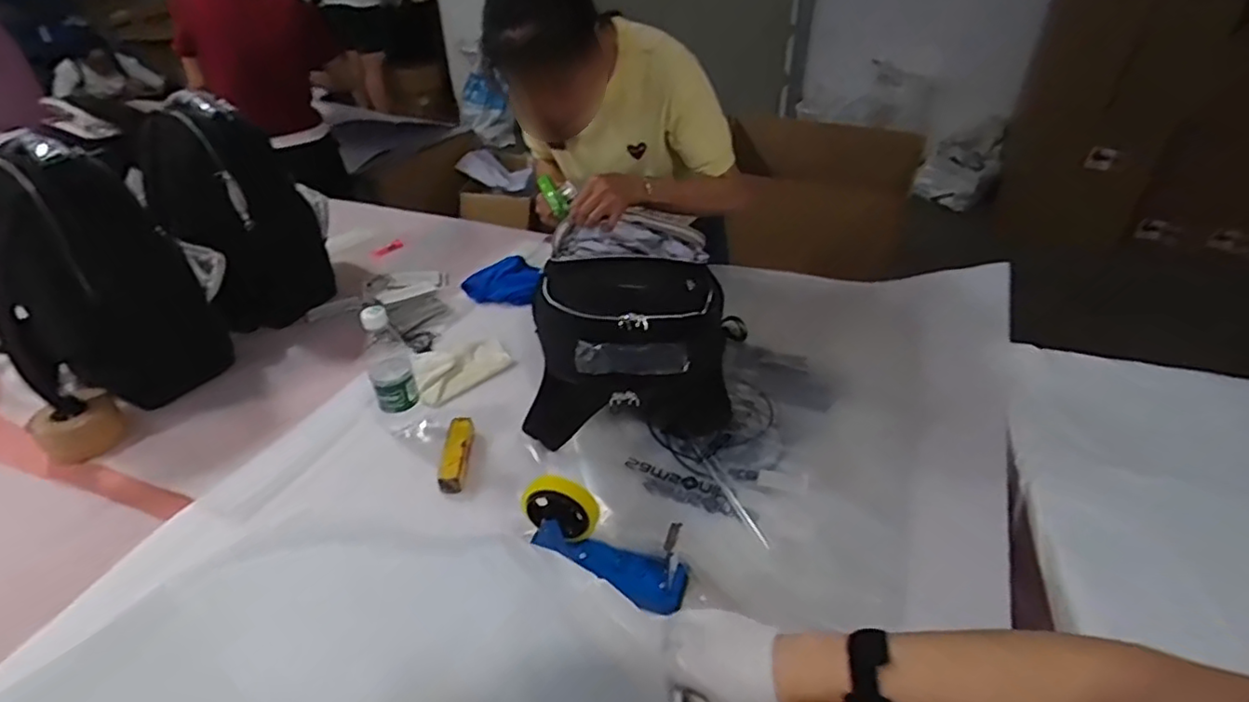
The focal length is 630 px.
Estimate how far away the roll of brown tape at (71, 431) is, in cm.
102.0
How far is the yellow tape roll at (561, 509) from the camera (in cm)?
75.7
